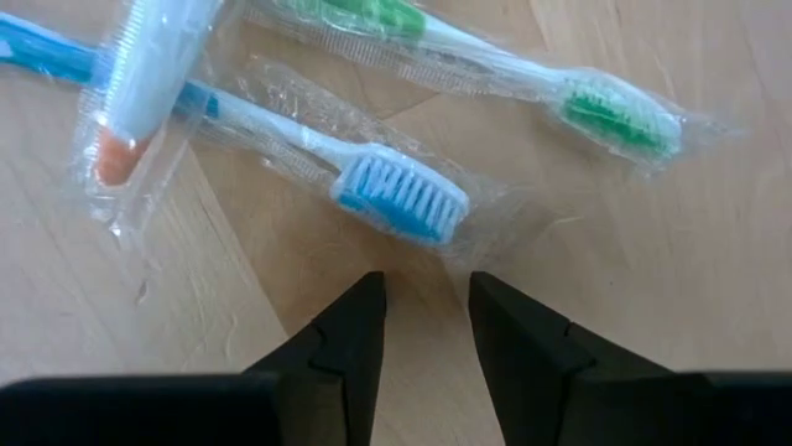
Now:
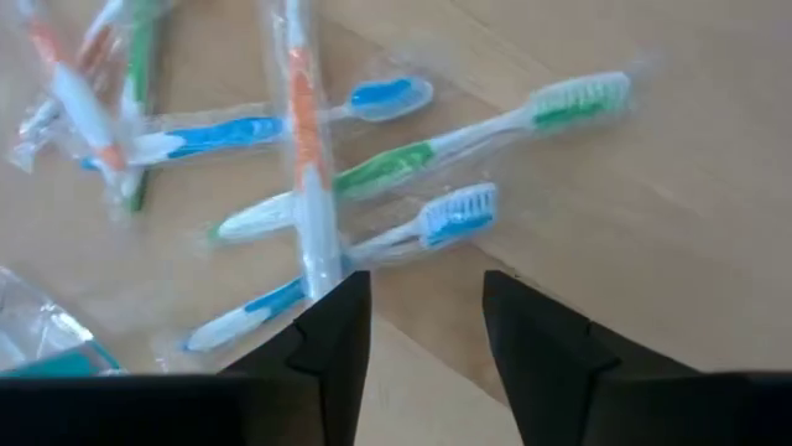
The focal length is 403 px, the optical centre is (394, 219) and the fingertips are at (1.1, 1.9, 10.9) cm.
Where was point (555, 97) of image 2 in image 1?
[614, 89]
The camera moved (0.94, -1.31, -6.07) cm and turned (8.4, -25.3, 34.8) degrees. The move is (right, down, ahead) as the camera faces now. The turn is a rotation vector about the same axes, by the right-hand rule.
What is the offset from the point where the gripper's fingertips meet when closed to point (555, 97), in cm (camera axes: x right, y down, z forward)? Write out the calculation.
Same point in image 1: (614, 89)
Lens distortion: small
Corrected for the turn = (614, 89) rotated by (-8.4, 25.3, -34.8) degrees = (740, -76)
Shift in x = 740 - 555 = 185 px
Pixels from centre = 740 - 394 = 346 px
Depth = (focal length * move right - pixels from centre * move ahead) / shift = (403 * 0.94 - 346 * (-6.07)) / 185 = (378.82 - (-2100.22)) / 185 = 2479.04 / 185 = 13.4 cm
Right of the camera = (x - centre x) * depth / focal length = (555 - 394) * 13.4 / 403 = 5.4 cm
Down from the camera = (y - centre y) * depth / focal length = (97 - 219) * 13.4 / 403 = -4.1 cm
From the fingertips = (right, down, depth) - fingertips = (5.4, -4.1, 13.4) - (1.1, 1.9, 10.9) = (4.3, -6.0, 2.5) cm
Would the fingertips close on that exact spot? no
